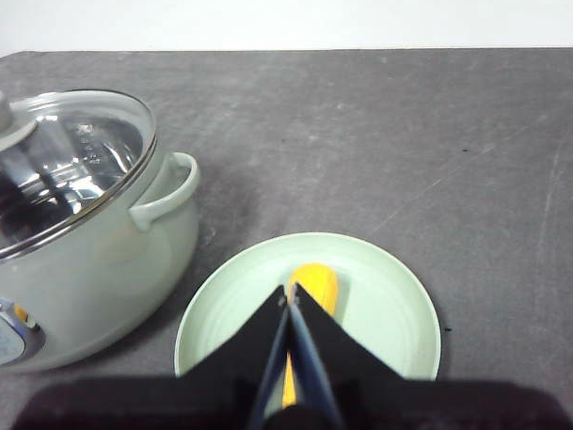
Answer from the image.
What's nearer the camera in this picture, the spot at pixel (x=427, y=272) or the spot at pixel (x=104, y=12)? -> Looks like the spot at pixel (x=427, y=272).
Which one is farther, camera-wise: the spot at pixel (x=422, y=183) or the corn located at (x=315, y=283)? -> The spot at pixel (x=422, y=183), by depth.
What's the depth of the spot at pixel (x=156, y=84) in this frame in mm? -> It's about 763 mm away.
